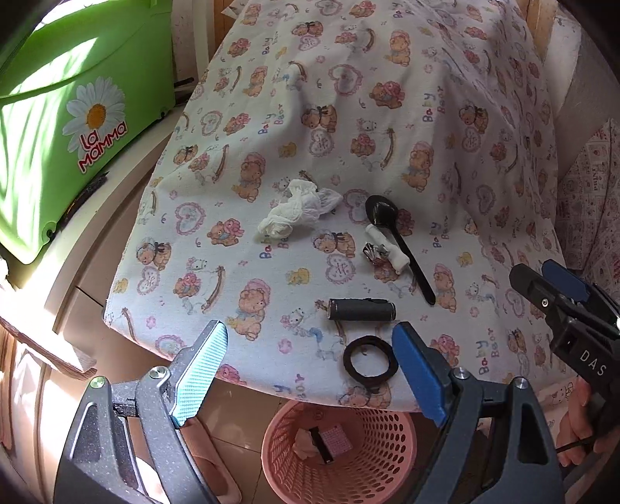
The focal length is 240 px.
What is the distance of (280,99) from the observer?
201mm

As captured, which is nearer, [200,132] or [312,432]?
[200,132]

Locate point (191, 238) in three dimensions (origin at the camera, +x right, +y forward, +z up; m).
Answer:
(-0.109, 0.204, 0.019)

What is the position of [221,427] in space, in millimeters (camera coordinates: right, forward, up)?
(-207, 433, -400)

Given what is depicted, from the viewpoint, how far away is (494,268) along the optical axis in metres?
0.208

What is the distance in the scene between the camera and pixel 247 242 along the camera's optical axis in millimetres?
206

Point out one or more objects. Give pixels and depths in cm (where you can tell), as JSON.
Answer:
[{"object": "black plastic spoon", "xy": [399, 244], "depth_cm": 20.4}, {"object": "dark cylinder", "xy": [361, 309], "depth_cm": 16.6}, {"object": "teddy-bear print cloth", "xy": [426, 128], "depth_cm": 17.9}, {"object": "pink mesh waste basket", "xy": [384, 477]}, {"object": "crumpled white tissue", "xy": [300, 209], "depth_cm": 19.9}, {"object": "green plastic tub", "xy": [50, 128]}]

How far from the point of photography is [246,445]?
0.416m

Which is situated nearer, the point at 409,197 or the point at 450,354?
the point at 450,354

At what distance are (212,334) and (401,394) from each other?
0.436 feet

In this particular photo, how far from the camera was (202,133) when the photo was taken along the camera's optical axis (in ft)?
0.776

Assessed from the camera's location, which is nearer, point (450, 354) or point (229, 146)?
point (450, 354)

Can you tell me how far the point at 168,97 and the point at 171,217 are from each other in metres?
0.304

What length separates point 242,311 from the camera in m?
0.171

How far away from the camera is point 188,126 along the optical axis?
244 mm

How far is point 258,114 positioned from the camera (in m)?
0.217

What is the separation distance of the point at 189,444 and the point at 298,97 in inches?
24.91

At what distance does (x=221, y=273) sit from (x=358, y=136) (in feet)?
0.588
